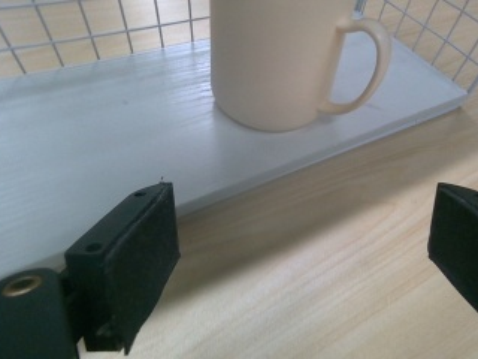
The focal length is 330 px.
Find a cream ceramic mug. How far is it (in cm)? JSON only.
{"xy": [278, 38], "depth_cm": 16.3}
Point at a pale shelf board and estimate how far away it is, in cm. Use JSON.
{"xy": [73, 135], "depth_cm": 20.1}
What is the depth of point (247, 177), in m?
0.20
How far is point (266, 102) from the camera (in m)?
0.20
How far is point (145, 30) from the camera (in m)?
0.30
